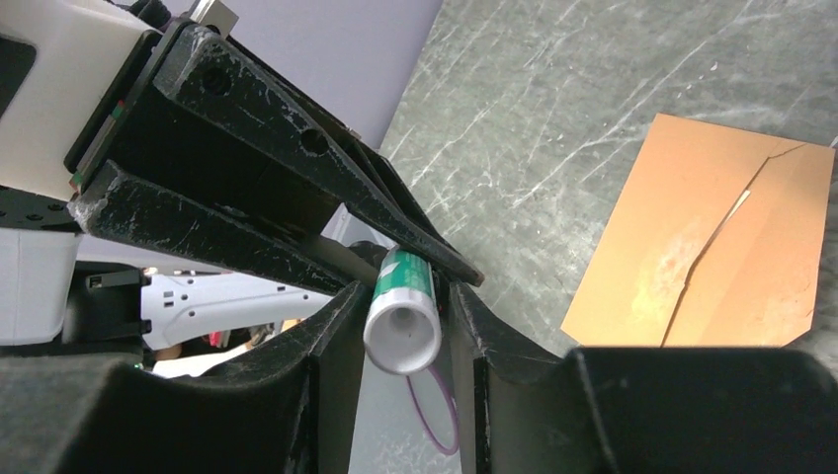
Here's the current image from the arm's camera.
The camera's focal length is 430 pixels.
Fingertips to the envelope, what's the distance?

0.288 metres.

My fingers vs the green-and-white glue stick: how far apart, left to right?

0.001 metres left.

